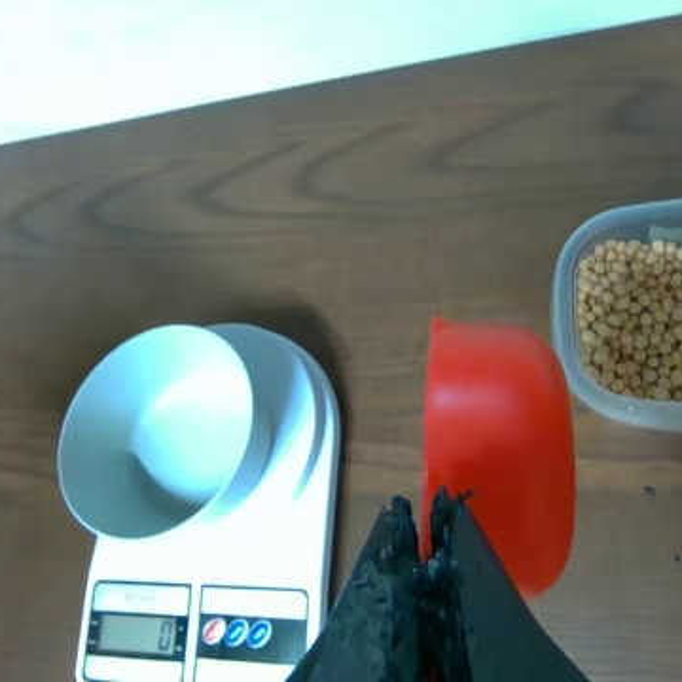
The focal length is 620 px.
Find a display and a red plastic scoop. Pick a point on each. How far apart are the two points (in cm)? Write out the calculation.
Display: at (133, 633), depth ≈ 35.5 cm
Red plastic scoop: at (499, 425), depth ≈ 11.0 cm
Gap in the image plane ≈ 23.6 cm
Depth gap = 35.5 - 11.0 = 24.5 cm
Total distance = √(gap in the image plane² + depth gap²) = √(23.6² + 24.5²) = 34.0 cm
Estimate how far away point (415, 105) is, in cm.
48.8
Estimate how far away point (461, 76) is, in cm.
48.8
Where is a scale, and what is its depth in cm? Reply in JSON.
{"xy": [209, 590], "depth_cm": 35.1}
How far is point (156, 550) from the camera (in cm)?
36.6
